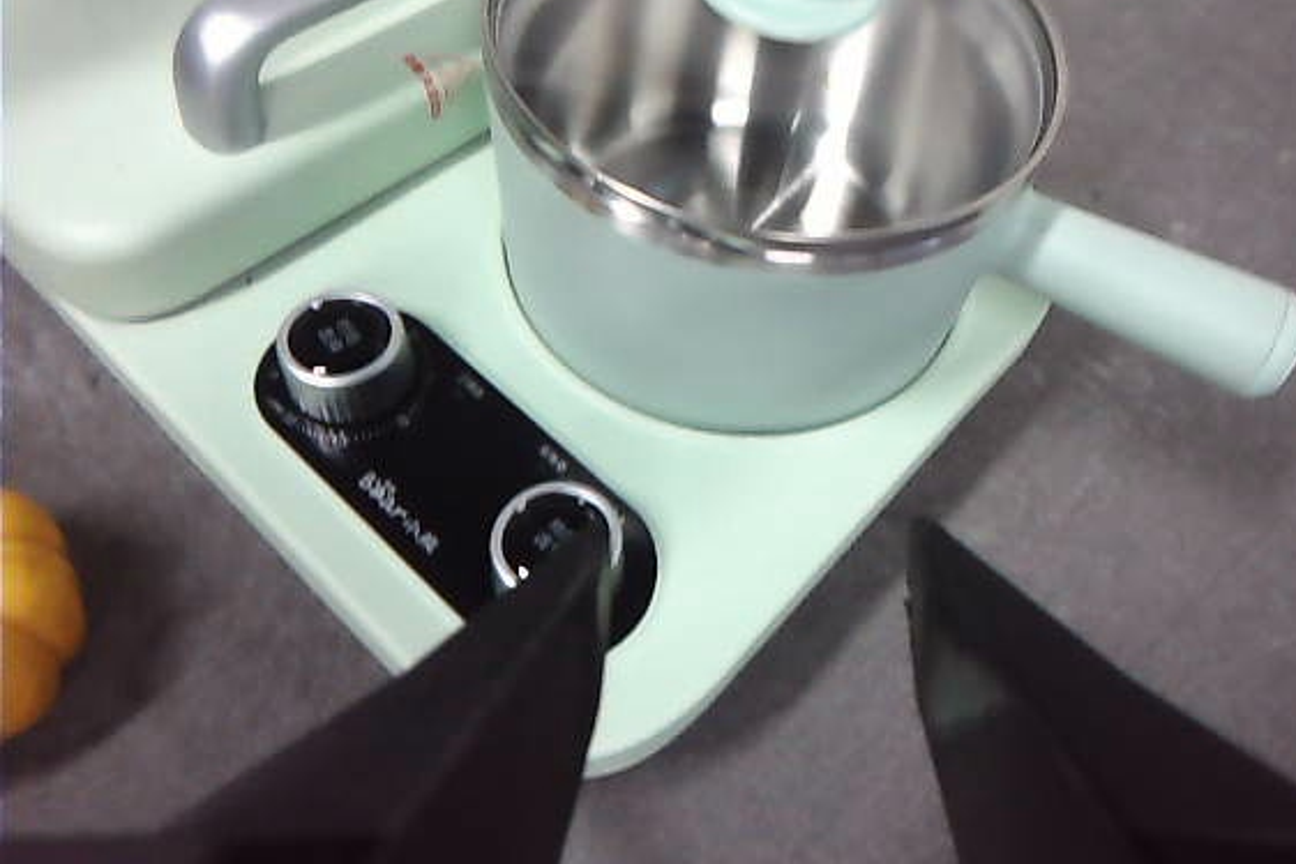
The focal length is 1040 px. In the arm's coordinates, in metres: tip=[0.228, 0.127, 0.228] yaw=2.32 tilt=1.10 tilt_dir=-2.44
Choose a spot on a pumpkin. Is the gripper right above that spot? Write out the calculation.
Pumpkin: pixel (42, 623)
Going straight down, the gripper lands: below the image
Error right in the image ≈ -0.168 m
Error up in the image ≈ 0.056 m
Image right, in the arm's axes = (cos(yaw), sin(yaw)) = (cos(2.32), sin(2.32)) = (-0.681, 0.732)
Image up, in the arm's axes = (-sin(yaw), cos(yaw)) = (-0.732, -0.681)
Move = error right * image right + error up * image up = -0.168 * (-0.681, 0.732) + 0.056 * (-0.732, -0.681) = (0.073, -0.161) m
Target = tip + move = (0.228, 0.127) + (0.073, -0.161) = (0.301, -0.034) m
Distance to move = sqrt(0.073^2 + (-0.161)^2) = 0.177 m
Lined up (within 0.02 m)? 0.177 >= 0.02, so no
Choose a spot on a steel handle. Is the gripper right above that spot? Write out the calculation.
Steel handle: pixel (247, 17)
Going straight down, the gripper lands: below the image
Error right in the image ≈ -0.133 m
Error up in the image ≈ 0.188 m
Image right, in the arm's axes = (cos(yaw), sin(yaw)) = (cos(2.32), sin(2.32)) = (-0.681, 0.732)
Image up, in the arm's axes = (-sin(yaw), cos(yaw)) = (-0.732, -0.681)
Move = error right * image right + error up * image up = -0.133 * (-0.681, 0.732) + 0.188 * (-0.732, -0.681) = (-0.047, -0.225) m
Target = tip + move = (0.228, 0.127) + (-0.047, -0.225) = (0.181, -0.098) m
Distance to move = sqrt((-0.047)^2 + (-0.225)^2) = 0.230 m
Lined up (within 0.02 m)? 0.230 >= 0.02, so no
